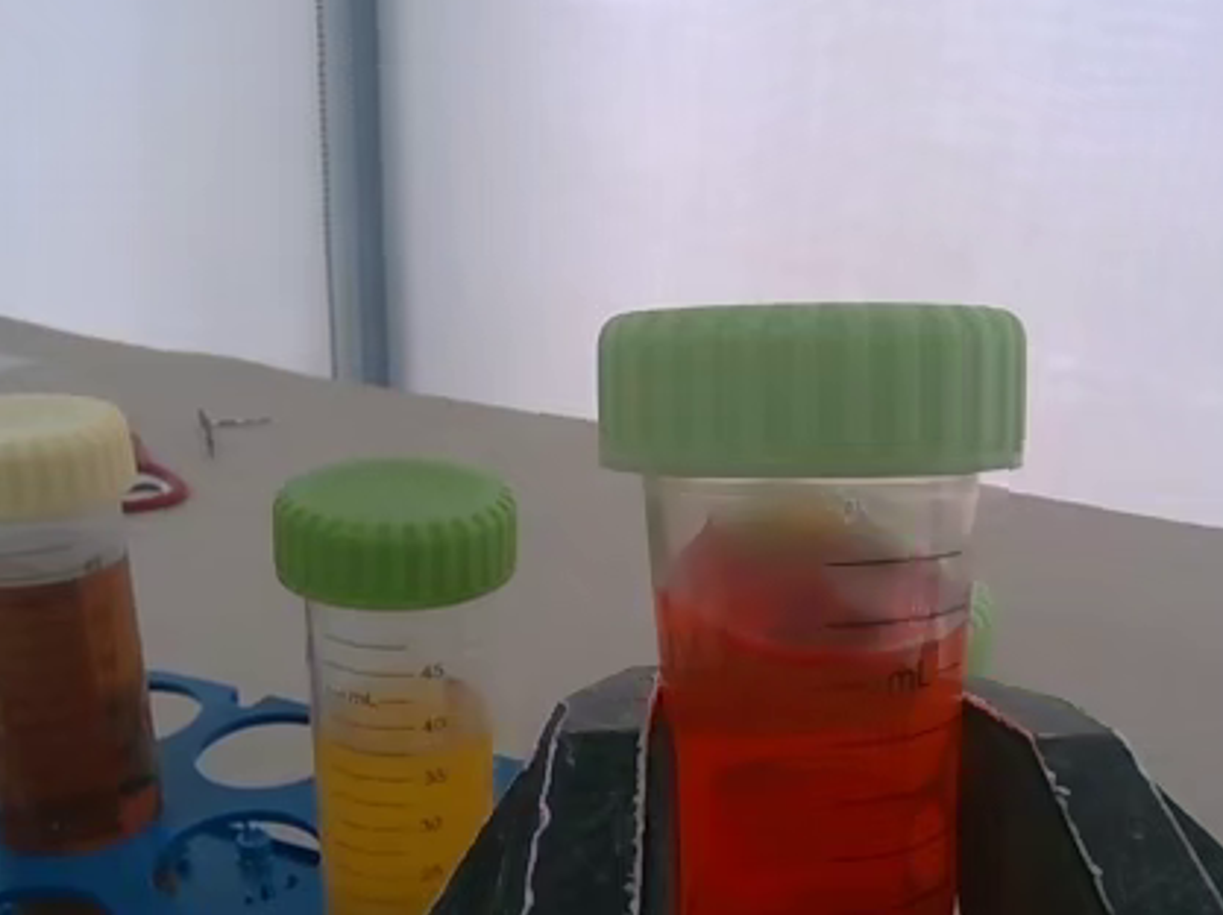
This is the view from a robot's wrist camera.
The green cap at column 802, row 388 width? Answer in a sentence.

Side to side, the width of the green cap at column 802, row 388 is about 1 cm.

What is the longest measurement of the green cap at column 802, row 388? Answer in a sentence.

Physically, the green cap at column 802, row 388 is about 3 cm in length.

